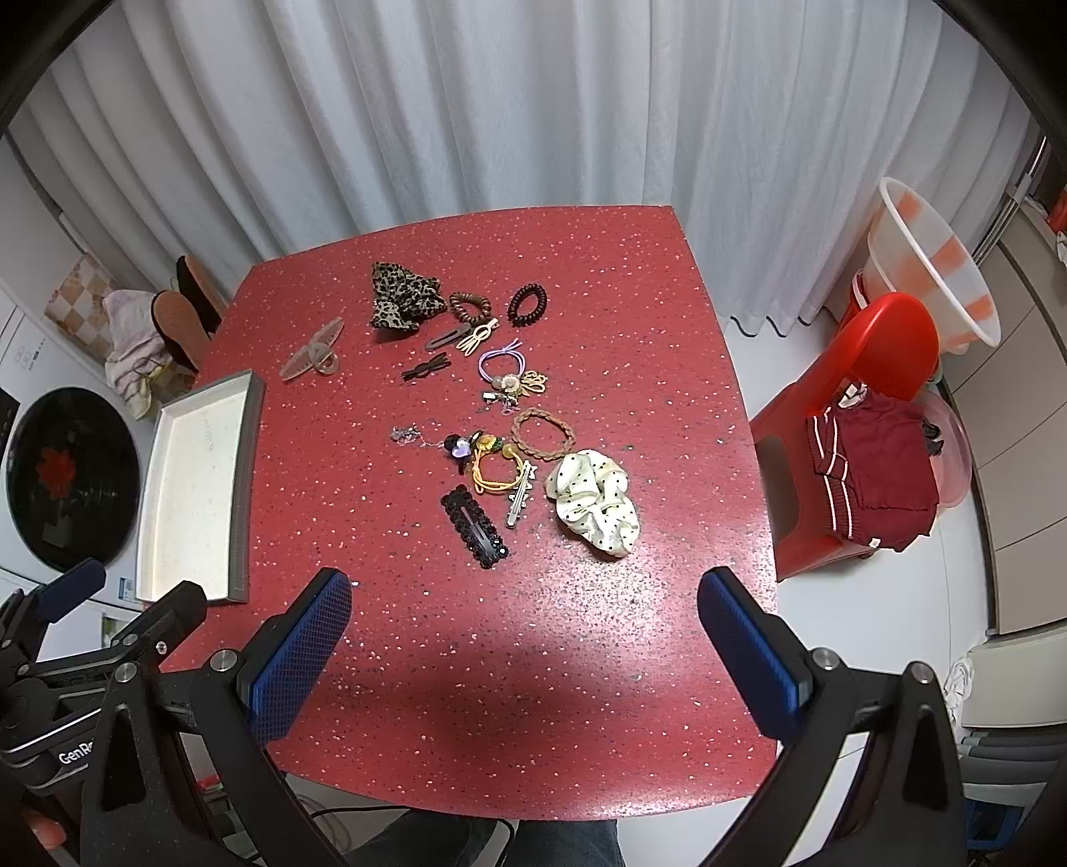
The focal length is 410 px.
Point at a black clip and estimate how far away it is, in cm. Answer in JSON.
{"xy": [439, 362], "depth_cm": 43.7}
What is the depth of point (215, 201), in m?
0.61
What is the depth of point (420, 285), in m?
0.45
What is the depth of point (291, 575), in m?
0.36
